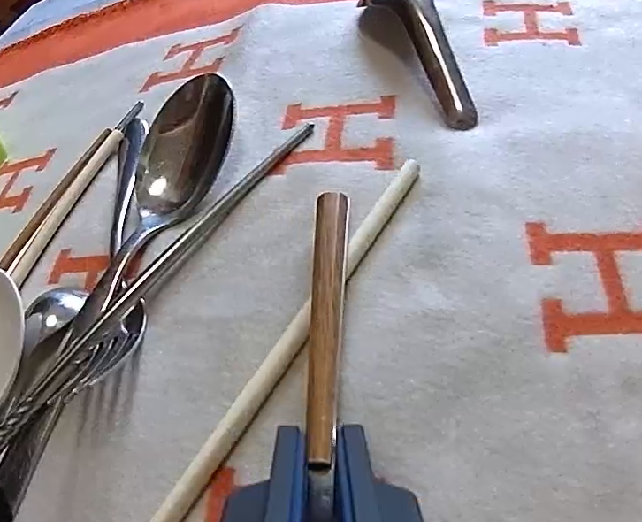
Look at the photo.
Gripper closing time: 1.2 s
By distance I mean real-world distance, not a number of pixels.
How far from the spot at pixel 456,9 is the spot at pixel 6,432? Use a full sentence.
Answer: Taking depth into account, the spot at pixel 6,432 and the spot at pixel 456,9 are 26.5 centimeters apart.
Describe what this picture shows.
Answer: A blue gripper reaches toward a brown wooden handle on a pale cloth with orange H shapes, with spoons, a fork and several sticks lying around it.
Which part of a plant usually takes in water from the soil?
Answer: The roots
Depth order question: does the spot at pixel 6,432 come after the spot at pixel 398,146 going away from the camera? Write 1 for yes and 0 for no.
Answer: 0
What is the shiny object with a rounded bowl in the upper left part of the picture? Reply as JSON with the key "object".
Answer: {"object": "metal spoon"}
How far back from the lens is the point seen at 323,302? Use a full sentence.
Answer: By my estimate, the point seen at 323,302 is 14.6 centimeters from the camera.
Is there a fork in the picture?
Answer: Yes, there is.
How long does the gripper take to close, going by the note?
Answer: The gripper takes 1.2 s to close.
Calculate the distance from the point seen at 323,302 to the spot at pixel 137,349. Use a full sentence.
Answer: Measured in 3D, the distance from the point seen at 323,302 to the spot at pixel 137,349 is 6.3 centimeters.
